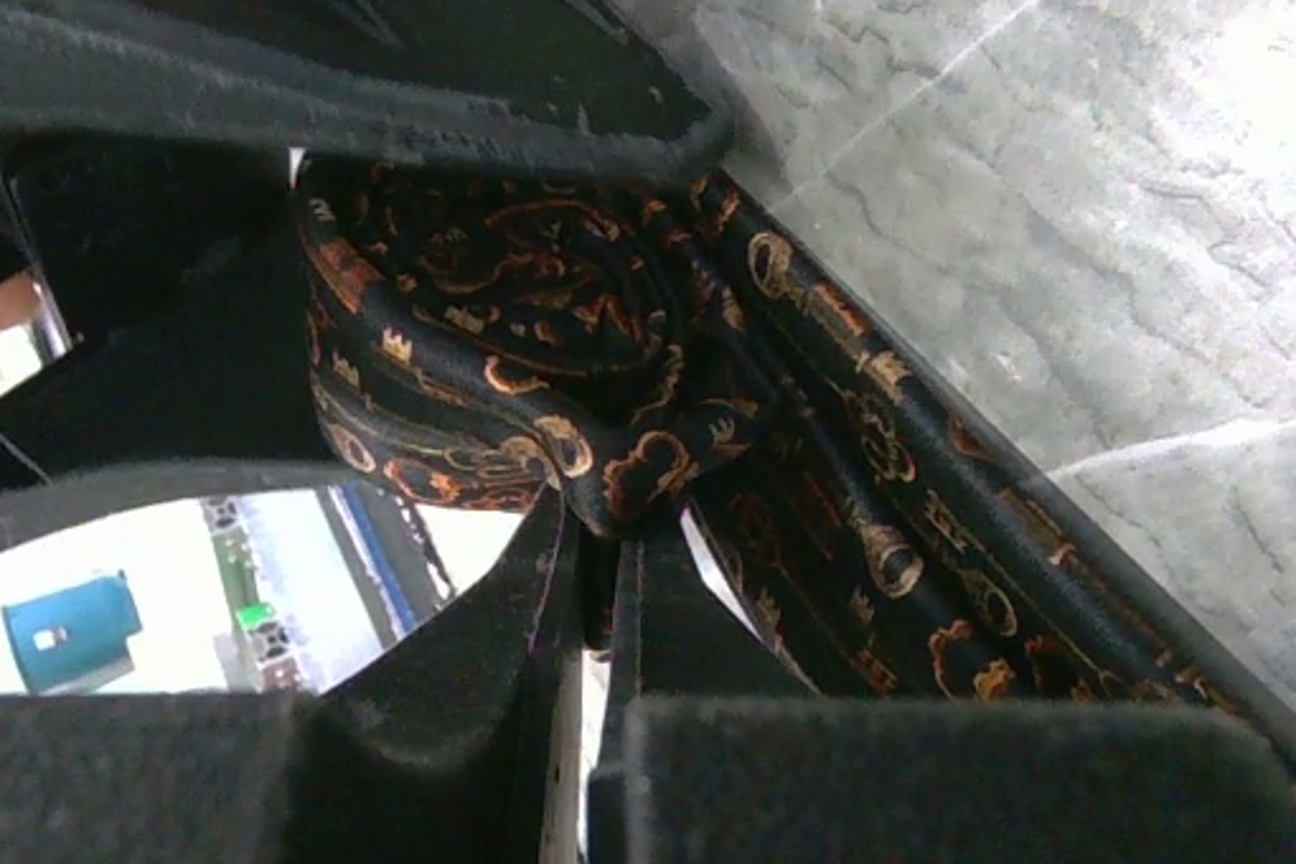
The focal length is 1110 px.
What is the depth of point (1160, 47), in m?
0.084
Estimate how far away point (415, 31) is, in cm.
11.9
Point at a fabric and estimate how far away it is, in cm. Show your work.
Location: (593, 344)
Edge pixels: (302, 212), (1137, 605)
Apparent size = sqrt((1137 - 302)^2 + (605 - 212)^2) = 923 px
True size: about 10.6 cm
Depth = focal length * true size / apparent size = 1110 * 10.6 / 923 = 12.7 cm
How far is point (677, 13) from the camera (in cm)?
13.9
